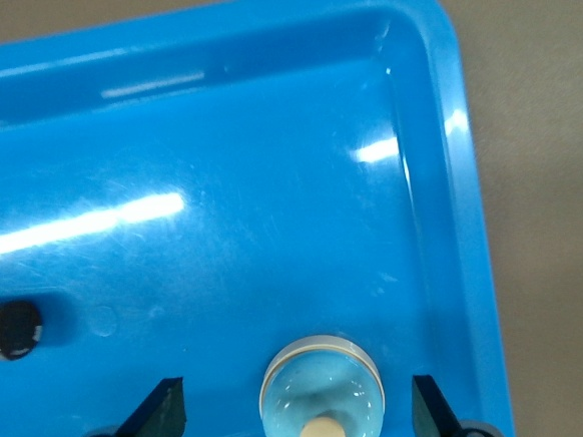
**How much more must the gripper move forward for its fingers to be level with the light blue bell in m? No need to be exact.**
0.01 m.

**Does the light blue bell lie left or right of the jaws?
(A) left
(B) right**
(B)

